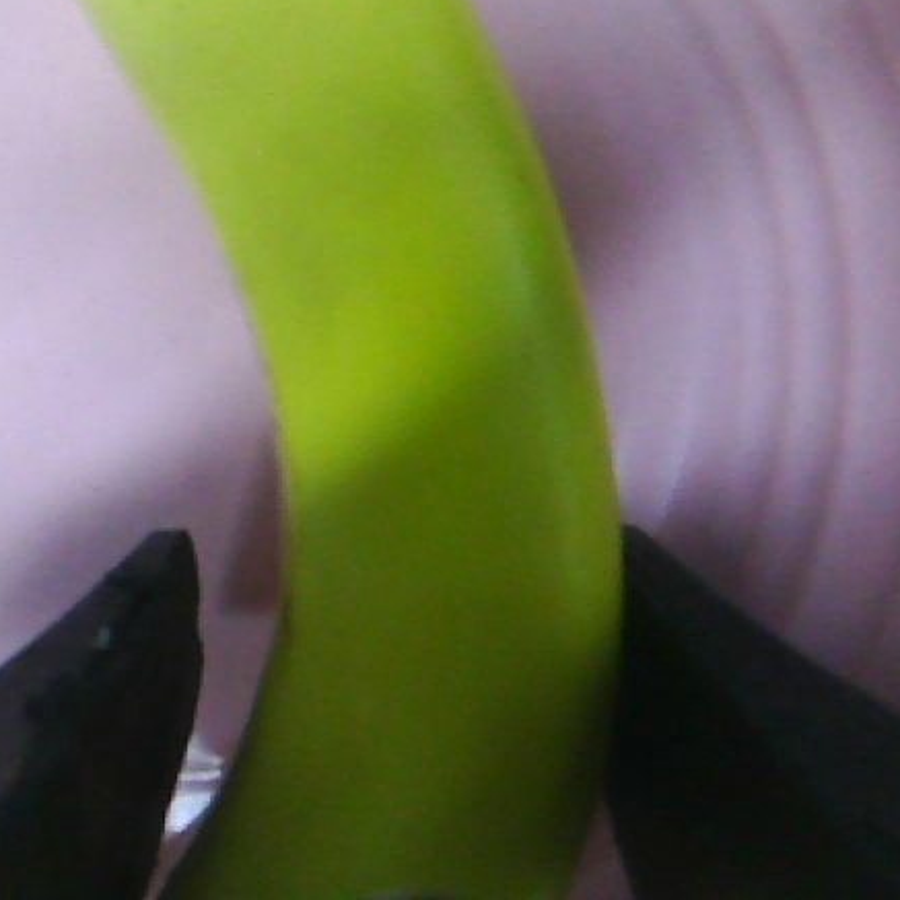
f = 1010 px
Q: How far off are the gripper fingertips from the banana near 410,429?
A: The straight-line distance between the gripper tips and the banana near 410,429 is 3.5 cm.
